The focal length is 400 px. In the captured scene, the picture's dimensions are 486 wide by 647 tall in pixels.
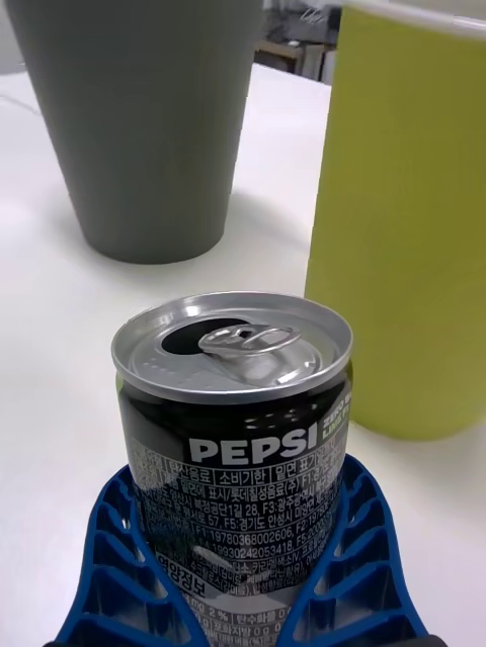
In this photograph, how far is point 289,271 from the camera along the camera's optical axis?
405 millimetres

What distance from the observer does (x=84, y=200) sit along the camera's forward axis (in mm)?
358

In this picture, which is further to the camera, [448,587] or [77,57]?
[77,57]

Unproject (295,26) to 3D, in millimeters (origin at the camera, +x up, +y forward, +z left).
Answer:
(1378, 1802, -259)

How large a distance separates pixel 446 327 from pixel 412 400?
0.222 feet

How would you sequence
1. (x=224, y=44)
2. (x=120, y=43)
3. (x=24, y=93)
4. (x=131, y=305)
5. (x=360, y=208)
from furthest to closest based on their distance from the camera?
1. (x=24, y=93)
2. (x=131, y=305)
3. (x=224, y=44)
4. (x=120, y=43)
5. (x=360, y=208)

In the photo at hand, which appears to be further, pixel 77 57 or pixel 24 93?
pixel 24 93

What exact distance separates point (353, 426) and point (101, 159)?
0.922ft

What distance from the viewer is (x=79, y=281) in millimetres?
368

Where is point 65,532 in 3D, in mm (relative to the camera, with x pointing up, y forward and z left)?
(-111, 212, 94)

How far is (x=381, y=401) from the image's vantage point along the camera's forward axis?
0.258m

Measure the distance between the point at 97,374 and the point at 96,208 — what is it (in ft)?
0.513

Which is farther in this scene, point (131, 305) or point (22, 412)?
point (131, 305)

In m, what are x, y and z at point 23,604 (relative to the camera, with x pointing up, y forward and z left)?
(-0.132, 0.187, 0.102)

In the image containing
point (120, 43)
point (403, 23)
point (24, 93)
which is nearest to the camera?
point (403, 23)

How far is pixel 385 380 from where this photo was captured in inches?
9.58

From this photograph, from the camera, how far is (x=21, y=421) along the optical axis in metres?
0.258

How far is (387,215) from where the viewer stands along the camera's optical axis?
18.2 cm

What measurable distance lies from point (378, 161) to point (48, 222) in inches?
14.83

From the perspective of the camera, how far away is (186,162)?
32.4 centimetres

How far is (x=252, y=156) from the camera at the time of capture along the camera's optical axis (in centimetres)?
60.3

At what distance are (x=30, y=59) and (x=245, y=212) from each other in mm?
262

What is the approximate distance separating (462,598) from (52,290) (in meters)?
0.367
